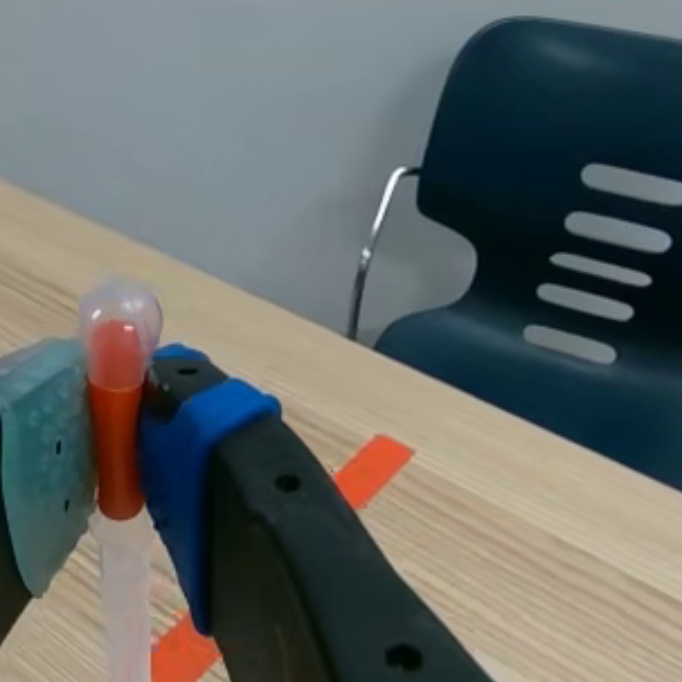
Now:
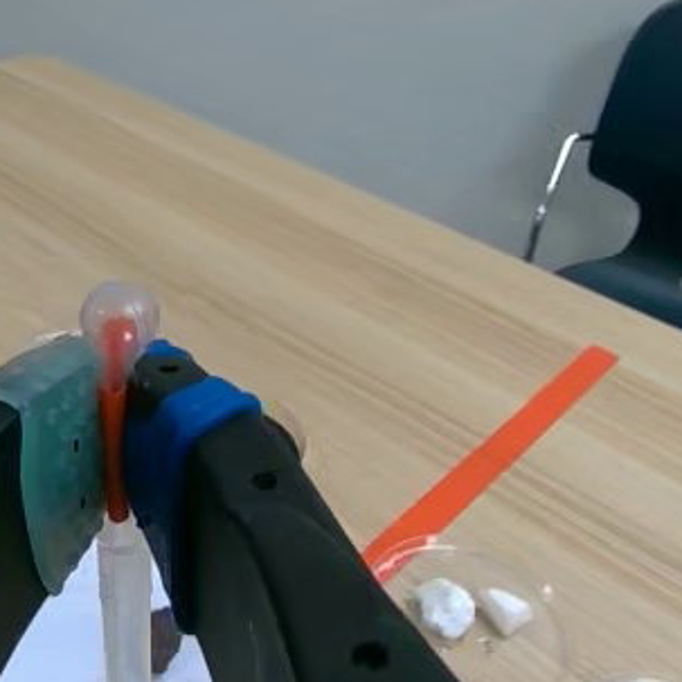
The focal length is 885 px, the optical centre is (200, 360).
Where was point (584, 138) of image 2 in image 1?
[410, 173]
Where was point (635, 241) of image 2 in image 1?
[474, 287]
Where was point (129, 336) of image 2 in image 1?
moved
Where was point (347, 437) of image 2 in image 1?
out of view
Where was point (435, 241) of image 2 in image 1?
[191, 294]
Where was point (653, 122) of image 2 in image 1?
[482, 155]
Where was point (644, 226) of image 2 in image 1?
[482, 270]
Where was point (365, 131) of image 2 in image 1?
[172, 168]
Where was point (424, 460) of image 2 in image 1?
[103, 639]
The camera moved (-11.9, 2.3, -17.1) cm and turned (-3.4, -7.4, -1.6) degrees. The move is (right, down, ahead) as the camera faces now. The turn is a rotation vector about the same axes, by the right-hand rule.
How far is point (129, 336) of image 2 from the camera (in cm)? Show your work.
In image 1: it moved, so can't triangulate
Depth by eye: about 12.1 cm
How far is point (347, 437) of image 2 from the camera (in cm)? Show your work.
In image 1: out of view, so can't triangulate
Depth by eye: about 49.4 cm
